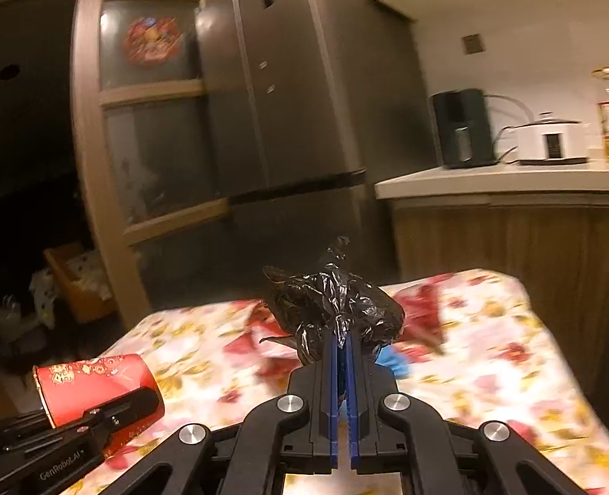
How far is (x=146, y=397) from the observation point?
0.544 ft

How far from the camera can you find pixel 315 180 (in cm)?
98.1

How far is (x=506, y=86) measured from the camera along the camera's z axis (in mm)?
991

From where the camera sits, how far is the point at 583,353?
617 mm

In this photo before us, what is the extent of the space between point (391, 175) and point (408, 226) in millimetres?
196

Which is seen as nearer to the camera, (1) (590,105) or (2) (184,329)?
(2) (184,329)

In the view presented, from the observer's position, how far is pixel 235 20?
100.4 cm

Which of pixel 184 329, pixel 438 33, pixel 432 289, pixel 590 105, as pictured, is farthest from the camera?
pixel 438 33

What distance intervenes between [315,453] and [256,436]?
0.015 m

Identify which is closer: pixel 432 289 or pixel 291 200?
pixel 432 289

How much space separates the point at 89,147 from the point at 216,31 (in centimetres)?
70.1

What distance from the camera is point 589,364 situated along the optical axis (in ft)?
1.984

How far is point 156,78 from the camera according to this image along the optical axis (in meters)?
1.192

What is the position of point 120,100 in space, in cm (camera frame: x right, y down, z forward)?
(-78.1, -61.2, 106.7)

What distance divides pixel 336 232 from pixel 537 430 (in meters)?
0.837

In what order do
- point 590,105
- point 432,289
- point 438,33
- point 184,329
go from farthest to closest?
point 438,33 → point 590,105 → point 184,329 → point 432,289

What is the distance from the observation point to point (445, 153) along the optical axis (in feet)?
3.484

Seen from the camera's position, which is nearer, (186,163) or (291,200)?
(291,200)

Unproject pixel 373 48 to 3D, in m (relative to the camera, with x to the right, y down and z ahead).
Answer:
(0.222, -0.713, 0.956)

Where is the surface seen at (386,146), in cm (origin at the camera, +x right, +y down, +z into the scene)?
(26.9, -34.2, 101.0)

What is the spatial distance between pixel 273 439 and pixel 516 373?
1.017 ft

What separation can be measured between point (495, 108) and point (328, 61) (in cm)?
75.5

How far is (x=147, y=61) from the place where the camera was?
114.0 centimetres
